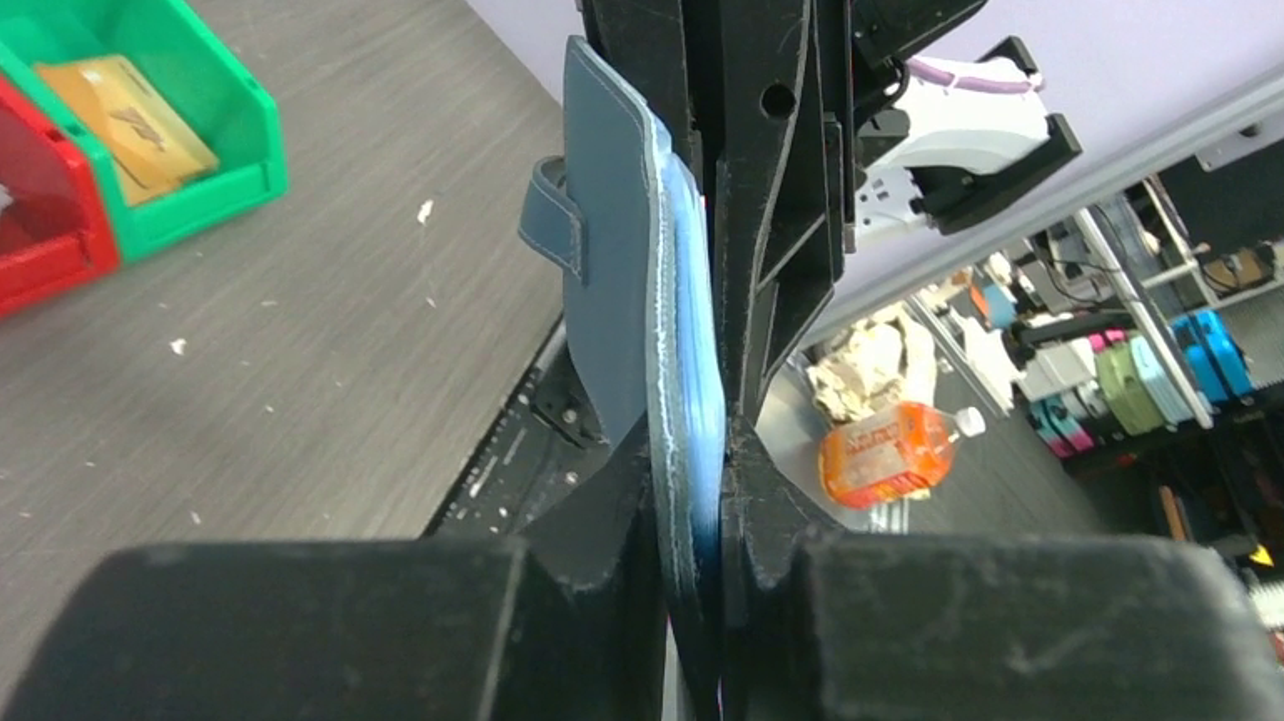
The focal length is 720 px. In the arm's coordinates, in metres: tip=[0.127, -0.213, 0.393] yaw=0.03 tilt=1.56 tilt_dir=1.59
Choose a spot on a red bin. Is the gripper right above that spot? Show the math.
Red bin: at (54, 244)
Where the gripper would land: (158, 705)
Error right in the picture ≈ -0.141 m
Error up in the picture ≈ 0.185 m
Picture right, in the arm's axes = (cos(yaw), sin(yaw)) = (cos(0.03), sin(0.03)) = (1.000, 0.030)
Picture up, in the arm's axes = (-sin(yaw), cos(yaw)) = (-0.030, 1.000)
Move = error right × picture right + error up × picture up = -0.141 × (1.000, 0.030) + 0.185 × (-0.030, 1.000) = (-0.147, 0.181) m
Goal = tip + move = (0.127, -0.213) + (-0.147, 0.181) = (-0.020, -0.032) m
Distance to move = √((-0.147)² + 0.181²) = 0.233 m
Lined up (within 0.02 m)? 0.233 ≥ 0.02, so no
